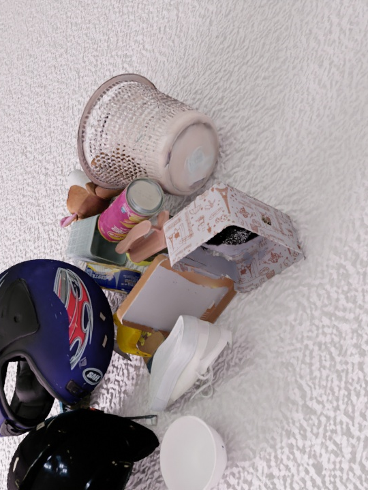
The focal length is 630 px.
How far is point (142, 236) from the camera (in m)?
1.058
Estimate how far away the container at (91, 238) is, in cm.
129.9
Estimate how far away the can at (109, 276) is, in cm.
123.7
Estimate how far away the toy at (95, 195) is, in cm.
133.7
